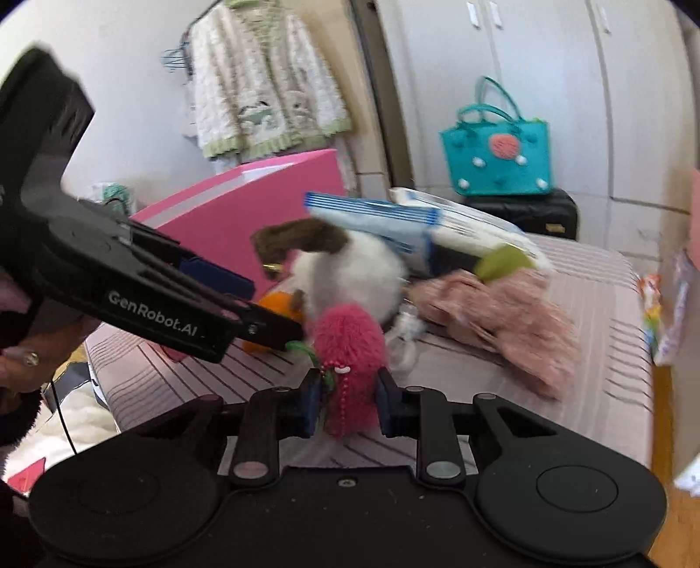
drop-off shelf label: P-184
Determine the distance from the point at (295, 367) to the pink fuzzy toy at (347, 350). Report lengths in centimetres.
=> 9.6
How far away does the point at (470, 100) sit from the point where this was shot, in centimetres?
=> 83.9
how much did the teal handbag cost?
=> the photo doesn't show the price of the bag, so i can't tell.
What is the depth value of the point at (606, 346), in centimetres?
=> 16.8
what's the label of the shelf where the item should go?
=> it should go to the shelf labelled P-184.
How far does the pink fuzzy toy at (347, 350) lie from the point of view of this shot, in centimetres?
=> 13.9
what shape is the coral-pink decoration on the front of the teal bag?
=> roughly round
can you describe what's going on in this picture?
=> a black gripper is reaching toward a pile of small items on a striped surface, including fuzzy things, plastic packets and some crumpled fabric. another black gripper arm comes in from the left, with a hand behind it. in the background there are pale cabinets, a bag and a cardigan hanging up.
